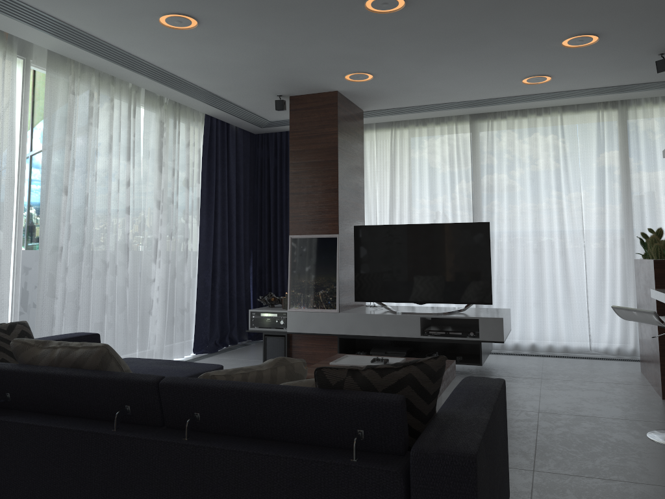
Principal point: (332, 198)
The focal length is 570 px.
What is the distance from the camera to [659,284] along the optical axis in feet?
13.3

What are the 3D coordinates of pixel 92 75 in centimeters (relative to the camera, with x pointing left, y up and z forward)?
(198, 102, 473)

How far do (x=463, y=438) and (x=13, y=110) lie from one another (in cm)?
386

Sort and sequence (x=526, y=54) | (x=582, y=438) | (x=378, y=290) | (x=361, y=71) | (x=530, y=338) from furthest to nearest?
(x=530, y=338), (x=378, y=290), (x=361, y=71), (x=526, y=54), (x=582, y=438)

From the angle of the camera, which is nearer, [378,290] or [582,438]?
[582,438]

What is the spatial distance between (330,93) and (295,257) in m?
1.58

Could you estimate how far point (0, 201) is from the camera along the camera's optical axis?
12.9ft

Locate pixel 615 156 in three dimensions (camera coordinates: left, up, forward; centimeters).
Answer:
(-290, 43, 586)

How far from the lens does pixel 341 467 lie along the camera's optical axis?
1565mm

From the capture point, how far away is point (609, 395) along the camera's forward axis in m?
4.11

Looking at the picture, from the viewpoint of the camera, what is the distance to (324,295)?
520 centimetres

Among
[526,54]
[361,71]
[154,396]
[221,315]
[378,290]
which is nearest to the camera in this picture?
[154,396]

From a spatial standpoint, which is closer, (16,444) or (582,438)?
(16,444)

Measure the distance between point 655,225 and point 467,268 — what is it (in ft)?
6.97

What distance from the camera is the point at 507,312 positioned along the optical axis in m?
5.06

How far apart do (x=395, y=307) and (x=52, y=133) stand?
3394 mm

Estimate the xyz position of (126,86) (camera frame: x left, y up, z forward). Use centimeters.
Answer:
(184, 99, 511)

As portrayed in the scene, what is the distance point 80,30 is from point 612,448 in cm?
411

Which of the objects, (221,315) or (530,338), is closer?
(530,338)

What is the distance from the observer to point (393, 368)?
1763 millimetres

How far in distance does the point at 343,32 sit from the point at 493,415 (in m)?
2.86

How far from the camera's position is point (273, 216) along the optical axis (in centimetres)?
705

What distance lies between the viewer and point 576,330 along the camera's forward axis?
5.81 meters
